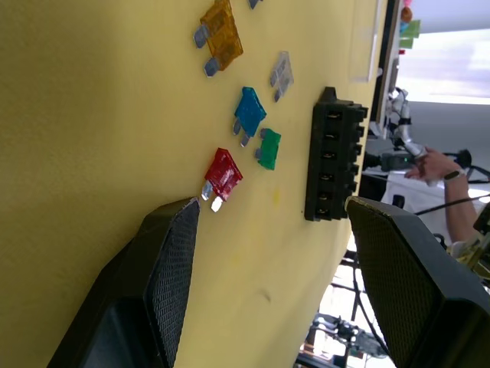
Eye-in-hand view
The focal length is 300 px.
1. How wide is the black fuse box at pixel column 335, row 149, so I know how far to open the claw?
I'd put it at 3.6 centimetres.
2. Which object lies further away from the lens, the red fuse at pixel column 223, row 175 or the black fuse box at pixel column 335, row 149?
It's the black fuse box.
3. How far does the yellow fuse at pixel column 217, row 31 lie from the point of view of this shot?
9.7 centimetres from the camera.
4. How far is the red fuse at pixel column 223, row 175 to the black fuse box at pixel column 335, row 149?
Estimated: 13.3 centimetres.
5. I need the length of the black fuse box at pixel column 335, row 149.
Best guess, 9.5 centimetres.
